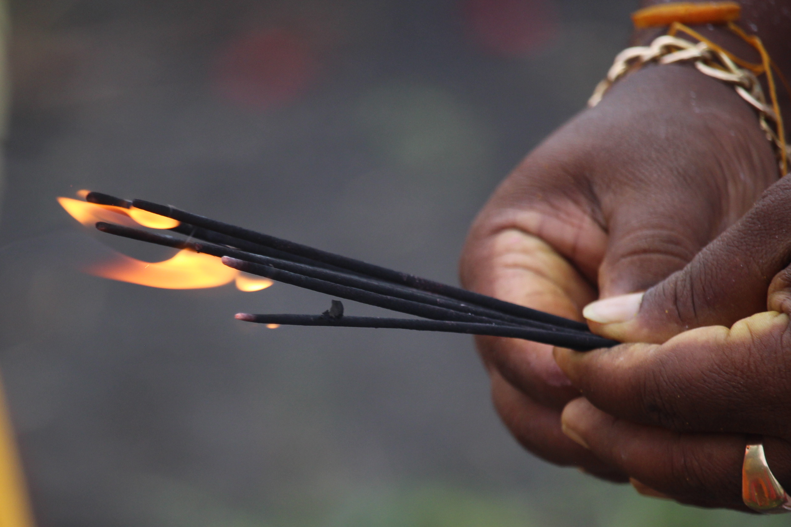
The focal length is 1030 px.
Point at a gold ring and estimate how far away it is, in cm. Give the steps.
Location: (764, 485)
Edge pixels: (744, 447), (781, 513)
Size in pixels = √((781 − 744)² + (513 − 447)²) = 76 px
Physical size ≈ 2.1 cm
Depth = focal length × physical size / size in pixels = 1030 × 2.1 / 76 = 28.5 cm
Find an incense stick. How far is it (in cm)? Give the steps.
Location: (349, 281)
Edge pixels: (86, 197), (613, 342)
Size in pixels = √((613 − 86)² + (342 − 197)²) = 547 px
Physical size ≈ 14.8 cm
Depth = focal length × physical size / size in pixels = 1030 × 14.8 / 547 = 27.9 cm
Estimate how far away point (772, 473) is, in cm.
28.2
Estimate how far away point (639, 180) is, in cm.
34.3
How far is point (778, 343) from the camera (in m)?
0.267
